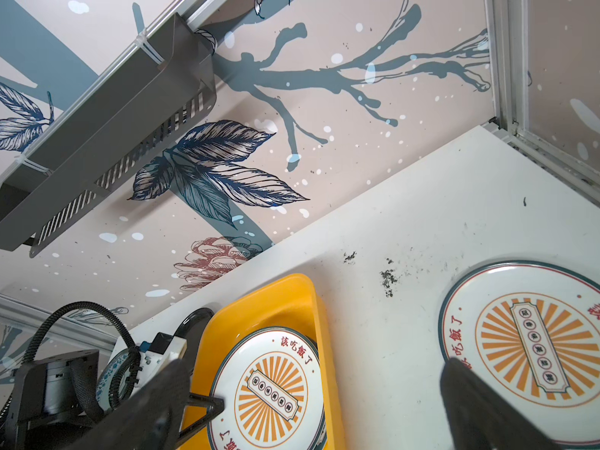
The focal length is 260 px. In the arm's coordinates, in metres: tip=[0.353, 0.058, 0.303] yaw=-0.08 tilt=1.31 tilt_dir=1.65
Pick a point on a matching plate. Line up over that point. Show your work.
Matching plate: pixel (548, 350)
Spot straight below the gripper: below the image
Offset right in the image ≈ 0.121 m
Offset up in the image ≈ 0.079 m
Image right, in the arm's axes = (cos(yaw), sin(yaw)) = (cos(-0.08), sin(-0.08)) = (0.997, -0.080)
Image up, in the arm's axes = (-sin(yaw), cos(yaw)) = (0.080, 0.997)
Move = offset right × image right + offset up × image up = 0.121 × (0.997, -0.080) + 0.079 × (0.080, 0.997) = (0.127, 0.069) m
Target = tip + move = (0.353, 0.058) + (0.127, 0.069) = (0.480, 0.127) m
Length of the move = √(0.127² + 0.069²) = 0.145 m
Lined up to begin with (within 0.02 m)? 0.145 ≥ 0.02, so no
